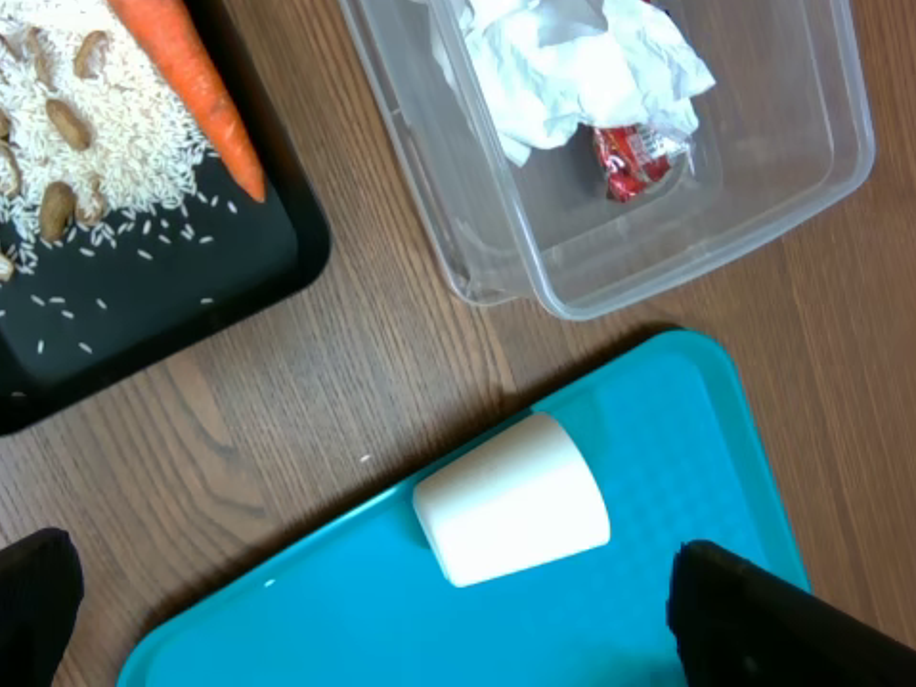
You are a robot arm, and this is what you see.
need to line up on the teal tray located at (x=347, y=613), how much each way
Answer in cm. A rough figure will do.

left 2cm, down 23cm

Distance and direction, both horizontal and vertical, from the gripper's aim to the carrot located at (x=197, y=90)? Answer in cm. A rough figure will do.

left 8cm, up 5cm

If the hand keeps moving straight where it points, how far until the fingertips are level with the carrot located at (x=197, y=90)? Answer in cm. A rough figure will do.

approximately 23cm

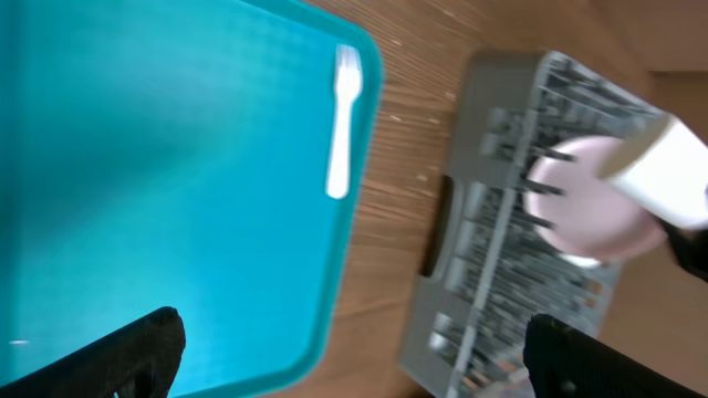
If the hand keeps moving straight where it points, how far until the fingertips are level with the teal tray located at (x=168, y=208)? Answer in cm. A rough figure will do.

approximately 21cm

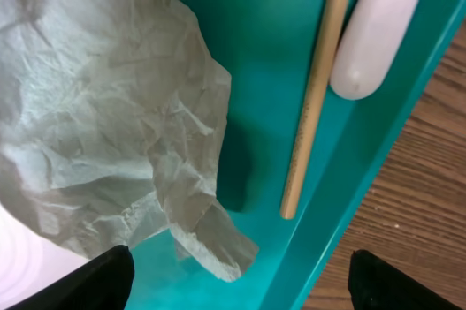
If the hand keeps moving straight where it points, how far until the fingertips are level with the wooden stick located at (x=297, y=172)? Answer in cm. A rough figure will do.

approximately 5cm

